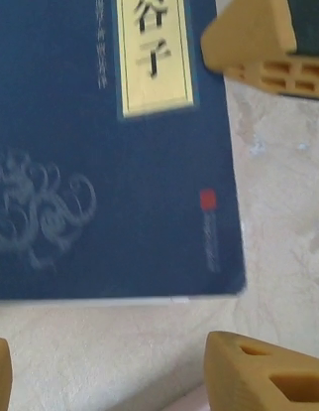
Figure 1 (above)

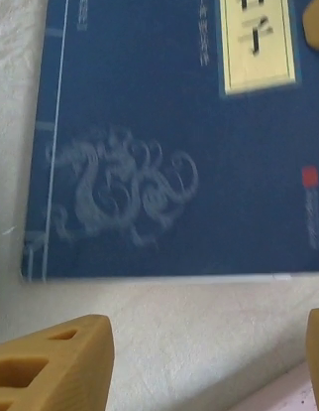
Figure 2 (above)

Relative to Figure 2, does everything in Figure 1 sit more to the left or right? left
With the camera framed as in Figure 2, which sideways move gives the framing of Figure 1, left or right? right
